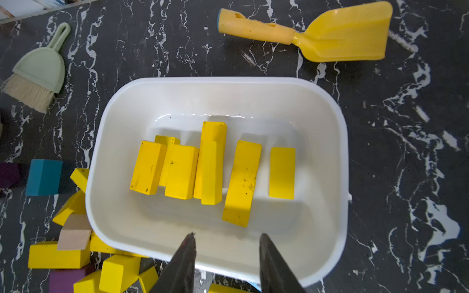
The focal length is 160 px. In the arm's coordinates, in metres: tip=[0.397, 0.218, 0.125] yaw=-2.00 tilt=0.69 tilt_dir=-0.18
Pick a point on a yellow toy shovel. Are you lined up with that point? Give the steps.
Yellow toy shovel: pixel (343, 33)
Spot straight below the gripper: (244, 214)
Offset right in the picture ≈ 0.122 m
Offset up in the picture ≈ 0.200 m
Picture right, in the arm's axes = (cos(yaw), sin(yaw)) = (cos(-2.00), sin(-2.00)) = (-0.416, -0.909)
Picture up, in the arm's axes = (-sin(yaw), cos(yaw)) = (0.909, -0.416)
Move = offset right × picture right + offset up × picture up = 0.122 × (-0.416, -0.909) + 0.200 × (0.909, -0.416) = (0.131, -0.194) m
Target = tip + move = (0.397, 0.218) + (0.131, -0.194) = (0.528, 0.024) m
Length of the move = √(0.131² + (-0.194)²) = 0.234 m
Lined up (within 0.02 m)? 0.234 ≥ 0.02, so no
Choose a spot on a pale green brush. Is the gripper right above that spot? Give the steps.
Pale green brush: pixel (38, 73)
Spot straight below the gripper: (244, 214)
Offset right in the picture ≈ -0.368 m
Offset up in the picture ≈ 0.209 m
Picture right, in the arm's axes = (cos(yaw), sin(yaw)) = (cos(-2.00), sin(-2.00)) = (-0.416, -0.909)
Picture up, in the arm's axes = (-sin(yaw), cos(yaw)) = (0.909, -0.416)
Move = offset right × picture right + offset up × picture up = -0.368 × (-0.416, -0.909) + 0.209 × (0.909, -0.416) = (0.343, 0.248) m
Target = tip + move = (0.397, 0.218) + (0.343, 0.248) = (0.740, 0.466) m
Length of the move = √(0.343² + 0.248²) = 0.423 m
Lined up (within 0.02 m)? 0.423 ≥ 0.02, so no
